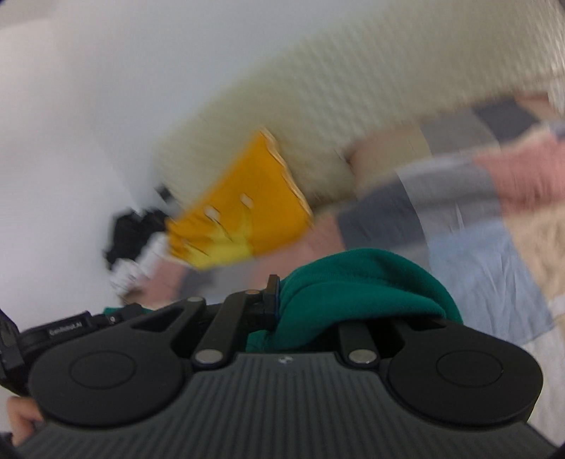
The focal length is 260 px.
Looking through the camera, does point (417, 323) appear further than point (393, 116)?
No

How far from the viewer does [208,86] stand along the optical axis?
79.1 cm

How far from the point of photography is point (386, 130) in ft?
1.876

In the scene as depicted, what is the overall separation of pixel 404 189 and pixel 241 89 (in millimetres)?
568

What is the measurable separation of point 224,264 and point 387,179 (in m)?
0.443

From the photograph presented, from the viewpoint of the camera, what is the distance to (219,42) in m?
0.712

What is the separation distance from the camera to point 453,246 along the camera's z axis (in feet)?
1.102

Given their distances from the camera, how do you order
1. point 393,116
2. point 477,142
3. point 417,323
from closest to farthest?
1. point 417,323
2. point 477,142
3. point 393,116

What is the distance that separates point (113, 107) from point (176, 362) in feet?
4.522

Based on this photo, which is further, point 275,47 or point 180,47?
point 180,47

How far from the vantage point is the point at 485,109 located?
43.6 cm

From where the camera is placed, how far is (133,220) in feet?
3.929

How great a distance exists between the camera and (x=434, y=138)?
1.546 ft

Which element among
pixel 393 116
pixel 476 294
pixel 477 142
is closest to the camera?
pixel 476 294

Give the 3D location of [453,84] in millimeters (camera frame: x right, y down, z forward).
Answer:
(429, -347, 513)

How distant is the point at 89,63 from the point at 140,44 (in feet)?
1.518

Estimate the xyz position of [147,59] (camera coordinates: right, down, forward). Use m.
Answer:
(-0.573, -0.647, 0.812)

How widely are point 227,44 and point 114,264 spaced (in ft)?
3.408

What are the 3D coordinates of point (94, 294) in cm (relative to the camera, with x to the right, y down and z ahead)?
(-97.3, 38.4, 101.0)

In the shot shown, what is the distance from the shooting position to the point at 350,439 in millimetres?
33

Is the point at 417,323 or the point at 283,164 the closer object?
the point at 417,323

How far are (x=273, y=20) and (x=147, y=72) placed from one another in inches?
22.82

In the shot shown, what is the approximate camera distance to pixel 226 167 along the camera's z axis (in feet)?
2.632
